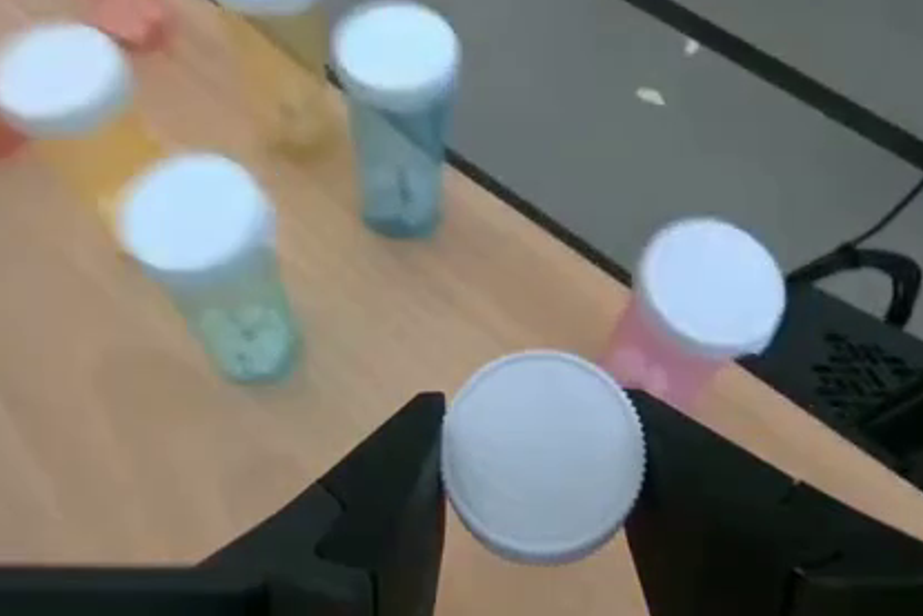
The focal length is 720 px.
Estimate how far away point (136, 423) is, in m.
0.178
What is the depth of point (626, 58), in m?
1.482
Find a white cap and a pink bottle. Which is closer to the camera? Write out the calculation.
White cap: pixel (546, 450), depth ≈ 9.1 cm
Pink bottle: pixel (703, 314), depth ≈ 13.0 cm
Depths: 9.1 < 13.0
Closer to the camera: white cap
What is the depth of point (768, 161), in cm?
137.8
